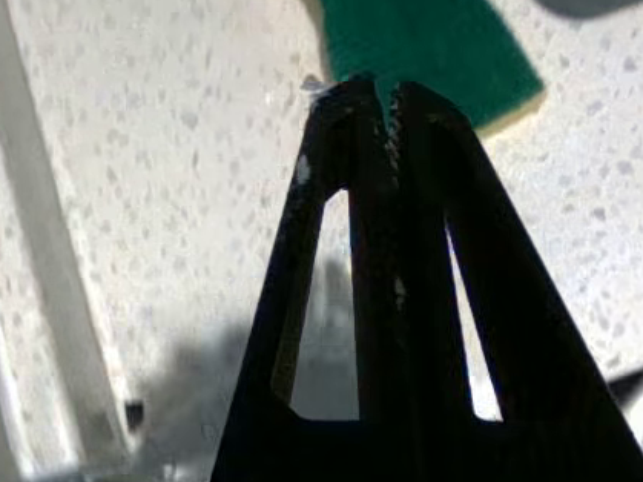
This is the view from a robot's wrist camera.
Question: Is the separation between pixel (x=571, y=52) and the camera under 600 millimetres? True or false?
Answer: true

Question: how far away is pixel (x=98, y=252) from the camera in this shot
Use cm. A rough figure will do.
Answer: About 28 centimetres.

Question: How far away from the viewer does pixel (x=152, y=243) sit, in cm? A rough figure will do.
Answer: Around 28 centimetres.

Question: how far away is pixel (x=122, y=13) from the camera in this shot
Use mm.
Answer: It's roughly 297 millimetres from the lens.

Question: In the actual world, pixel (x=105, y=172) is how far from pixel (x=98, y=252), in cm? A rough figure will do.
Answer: I get 2 centimetres.

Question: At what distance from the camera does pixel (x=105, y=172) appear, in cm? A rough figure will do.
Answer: It's about 28 centimetres away.

